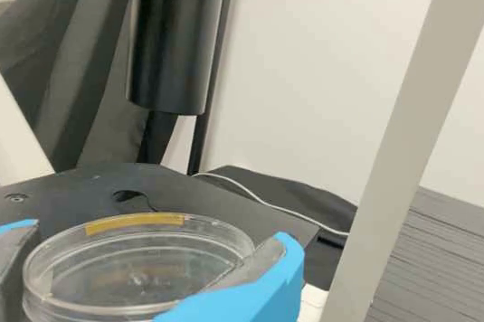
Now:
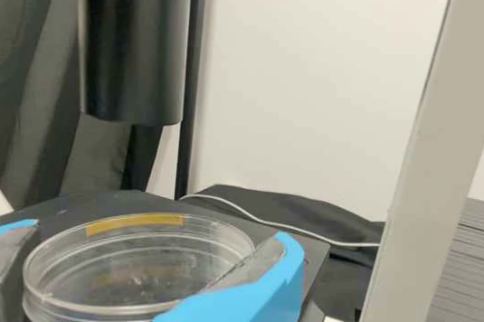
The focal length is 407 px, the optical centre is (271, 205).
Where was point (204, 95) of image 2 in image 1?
[223, 78]
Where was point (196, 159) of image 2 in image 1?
[210, 139]
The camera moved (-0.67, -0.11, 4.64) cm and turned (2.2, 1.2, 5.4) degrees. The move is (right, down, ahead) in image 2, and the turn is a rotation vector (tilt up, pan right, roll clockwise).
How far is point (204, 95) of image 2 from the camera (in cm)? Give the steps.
In image 1: (223, 78)
Lens distortion: small
Corrected for the turn = (223, 78) rotated by (-2.2, -1.2, -5.4) degrees = (204, 100)
Shift in y = 100 - 95 = 5 px, too small to triangulate
Estimated depth ≈ 85.9 cm
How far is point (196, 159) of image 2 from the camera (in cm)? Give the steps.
In image 1: (210, 139)
Lens distortion: small
Corrected for the turn = (210, 139) rotated by (-2.2, -1.2, -5.4) degrees = (196, 161)
Shift in y = 161 - 159 = 2 px, too small to triangulate
Estimated depth ≈ 91.5 cm
